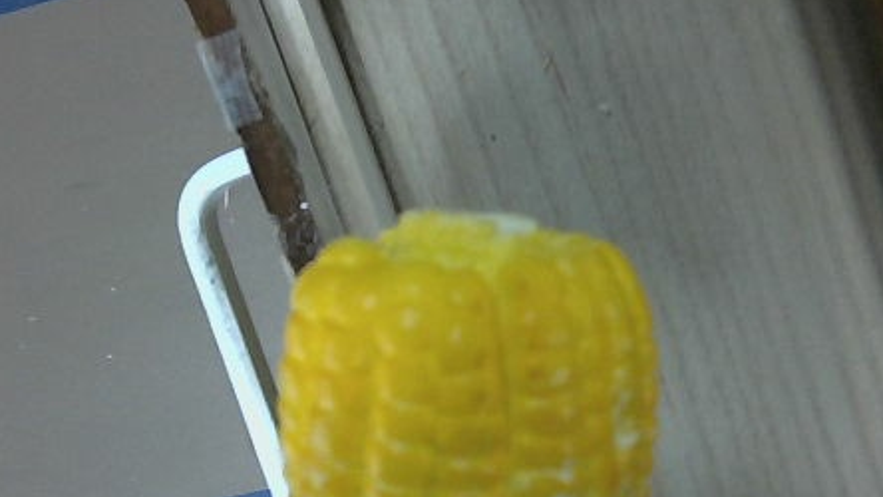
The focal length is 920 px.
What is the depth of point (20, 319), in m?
0.41
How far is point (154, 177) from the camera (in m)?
0.40
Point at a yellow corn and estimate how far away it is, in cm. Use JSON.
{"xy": [470, 362], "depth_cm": 10.6}
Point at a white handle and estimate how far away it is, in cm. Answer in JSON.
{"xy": [209, 261], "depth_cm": 25.1}
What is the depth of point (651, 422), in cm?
11.8
